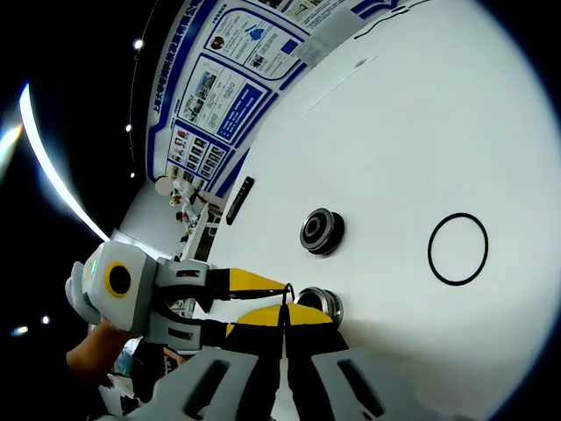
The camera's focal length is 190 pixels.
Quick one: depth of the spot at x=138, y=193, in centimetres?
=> 336.2
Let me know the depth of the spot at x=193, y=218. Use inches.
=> 78.8
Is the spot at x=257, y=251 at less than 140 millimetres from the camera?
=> no
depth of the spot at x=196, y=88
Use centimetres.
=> 177.1
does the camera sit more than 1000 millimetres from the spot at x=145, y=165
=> yes
